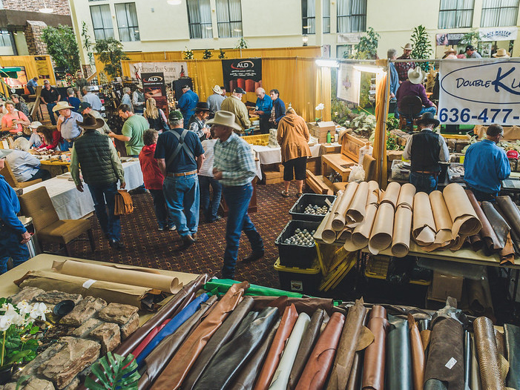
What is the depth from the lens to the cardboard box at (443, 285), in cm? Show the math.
Edges: (428, 289), (461, 294)
Physical span parallel to the image plane ≈ 32.0 cm
Apparent span = sqrt((461 - 428)^2 + (294 - 289)^2) = 33 px
Focal length ≈ 370 px
Distance = focal length * physical span / apparent span = 370 * 32.0 / 33 = 358.8 cm
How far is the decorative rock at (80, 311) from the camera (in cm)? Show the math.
Edges: (68, 326), (100, 298)
Physical span parallel to the image plane ≈ 27.2 cm
Apparent span = sqrt((100 - 68)^2 + (326 - 298)^2) = 43 px
Distance = focal length * physical span / apparent span = 370 * 27.2 / 43 = 234.0 cm
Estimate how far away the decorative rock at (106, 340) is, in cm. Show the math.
Edges: (95, 340), (116, 324)
Physical span parallel to the image plane ≈ 15.7 cm
Apparent span = sqrt((116 - 95)^2 + (340 - 324)^2) = 26 px
Distance = focal length * physical span / apparent span = 370 * 15.7 / 26 = 223.4 cm
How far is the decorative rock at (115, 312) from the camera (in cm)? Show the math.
Edges: (98, 316), (138, 308)
Physical span parallel to the image plane ≈ 26.0 cm
Apparent span = sqrt((138 - 98)^2 + (316 - 308)^2) = 41 px
Distance = focal length * physical span / apparent span = 370 * 26.0 / 41 = 234.6 cm
